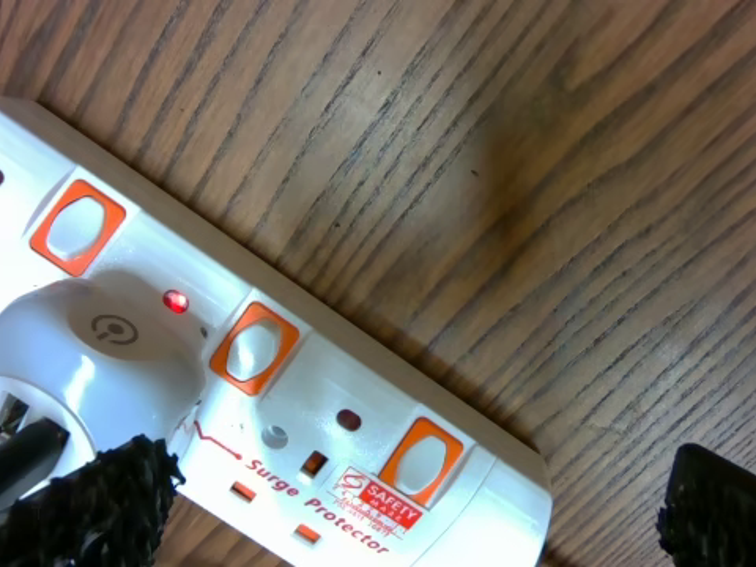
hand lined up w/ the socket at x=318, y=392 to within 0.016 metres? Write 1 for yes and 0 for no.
0

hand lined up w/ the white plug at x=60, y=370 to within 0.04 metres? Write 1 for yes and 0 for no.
0

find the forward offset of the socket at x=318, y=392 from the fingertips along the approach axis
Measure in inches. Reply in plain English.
The forward distance from the fingertips along the gripper's axis to the socket at x=318, y=392 is 1.6 inches.

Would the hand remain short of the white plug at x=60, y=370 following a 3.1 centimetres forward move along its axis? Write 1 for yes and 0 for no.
0

